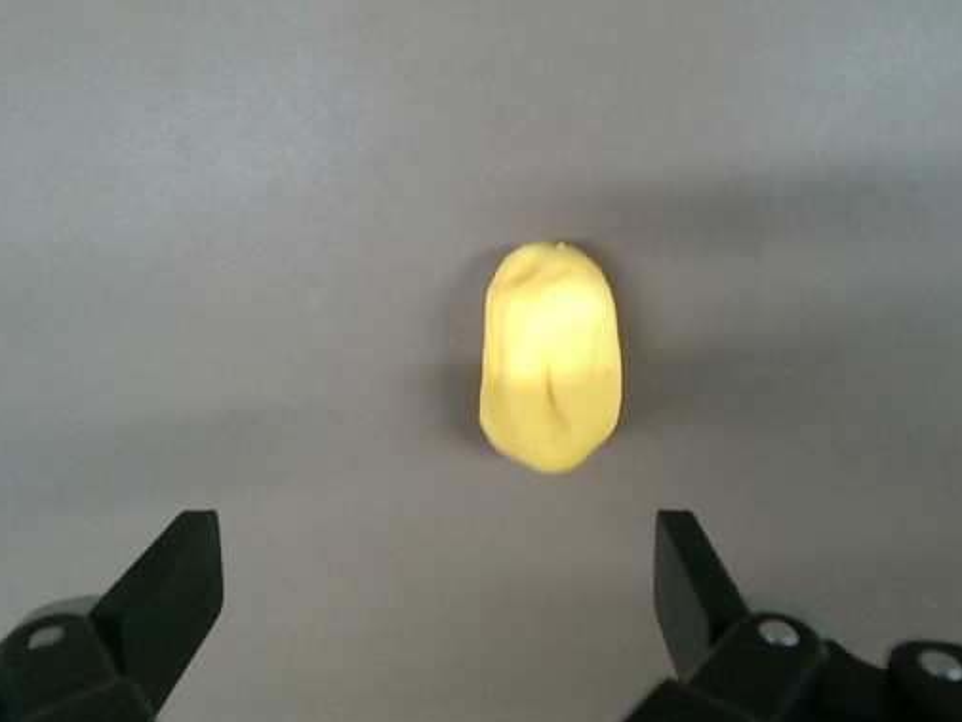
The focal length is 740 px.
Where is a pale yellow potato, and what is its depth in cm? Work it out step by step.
Pixel: (549, 378)
Edge pixels: (550, 244), (550, 471)
Size in pixels = 471 - 244 = 227 px
Actual size ≈ 8.7 cm
Depth = focal length × actual size / size in pixels = 740 × 8.7 / 227 = 28.4 cm
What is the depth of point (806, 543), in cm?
32.6
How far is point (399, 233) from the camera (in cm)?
31.4
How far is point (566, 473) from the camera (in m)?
0.325
